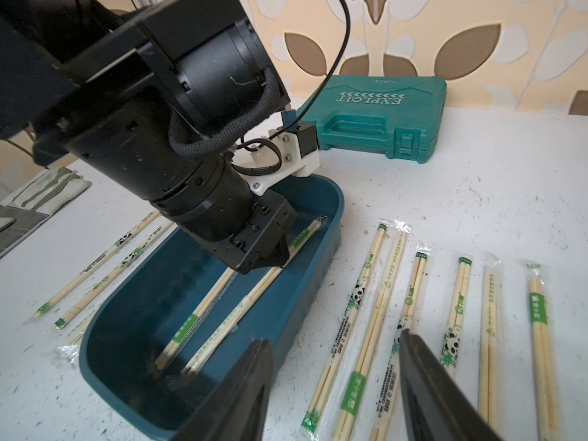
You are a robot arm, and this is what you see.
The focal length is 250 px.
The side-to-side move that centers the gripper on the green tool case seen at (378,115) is 7 cm right.
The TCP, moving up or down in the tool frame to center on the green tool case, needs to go 3 cm up.
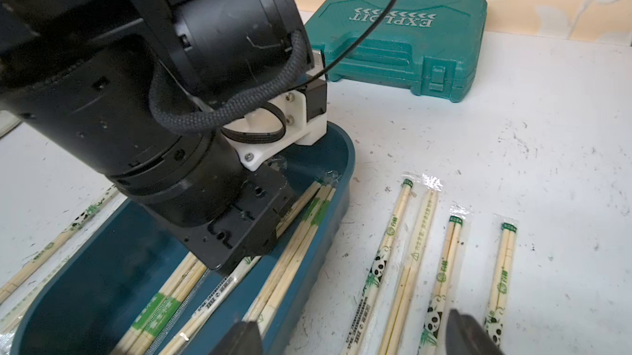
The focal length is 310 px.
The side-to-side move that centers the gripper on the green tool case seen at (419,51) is 9 cm right.
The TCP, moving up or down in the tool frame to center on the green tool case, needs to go 3 cm up.
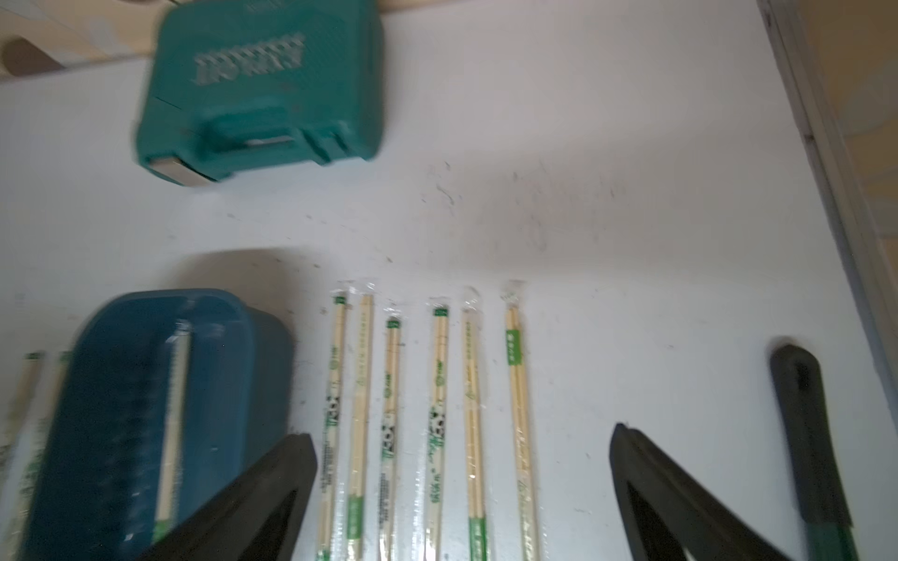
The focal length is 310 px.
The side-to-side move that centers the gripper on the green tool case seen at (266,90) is 18 cm left.
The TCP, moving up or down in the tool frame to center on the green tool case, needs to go 10 cm up.
